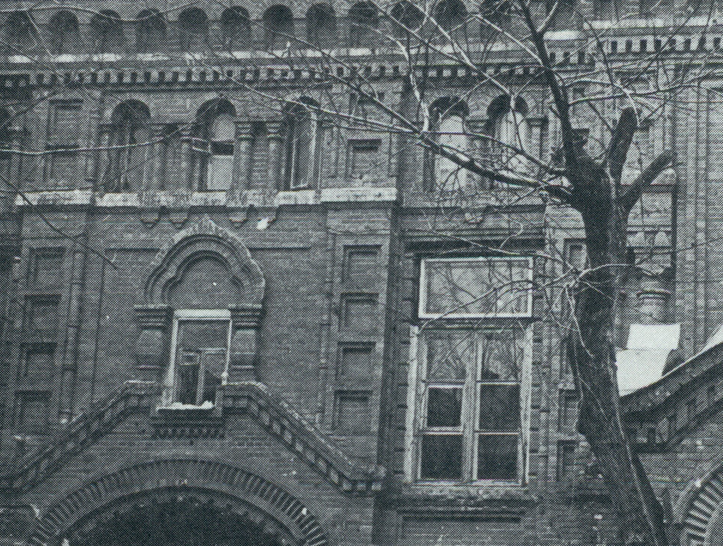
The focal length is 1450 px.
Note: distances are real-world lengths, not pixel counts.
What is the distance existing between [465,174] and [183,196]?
121 inches

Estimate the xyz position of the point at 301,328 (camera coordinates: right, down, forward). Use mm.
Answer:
(-634, 593, 15420)

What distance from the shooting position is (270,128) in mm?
16039

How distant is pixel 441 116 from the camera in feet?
34.3

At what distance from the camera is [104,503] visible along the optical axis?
596 inches

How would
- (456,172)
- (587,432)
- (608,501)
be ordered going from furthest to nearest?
(608,501)
(456,172)
(587,432)

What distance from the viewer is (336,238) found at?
50.8 feet

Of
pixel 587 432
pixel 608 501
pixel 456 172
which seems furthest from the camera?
pixel 608 501

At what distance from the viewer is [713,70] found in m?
13.7

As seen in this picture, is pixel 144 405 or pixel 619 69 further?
pixel 144 405

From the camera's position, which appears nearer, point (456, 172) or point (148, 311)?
point (456, 172)

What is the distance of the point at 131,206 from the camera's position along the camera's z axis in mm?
16086

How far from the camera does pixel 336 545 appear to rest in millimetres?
14531

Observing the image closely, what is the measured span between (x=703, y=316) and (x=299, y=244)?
440 cm

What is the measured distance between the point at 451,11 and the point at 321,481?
5258 millimetres

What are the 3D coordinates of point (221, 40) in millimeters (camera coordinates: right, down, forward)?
(-1534, -2563, 16269)

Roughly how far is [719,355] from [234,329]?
19.4 feet

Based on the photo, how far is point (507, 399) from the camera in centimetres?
1505

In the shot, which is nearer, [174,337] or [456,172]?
[456,172]

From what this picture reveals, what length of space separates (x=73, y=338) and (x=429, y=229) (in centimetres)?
400

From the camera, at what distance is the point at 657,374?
13.3 m

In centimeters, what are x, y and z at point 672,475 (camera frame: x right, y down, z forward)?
(248, 162, 1140)

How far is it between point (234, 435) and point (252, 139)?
3.29 metres
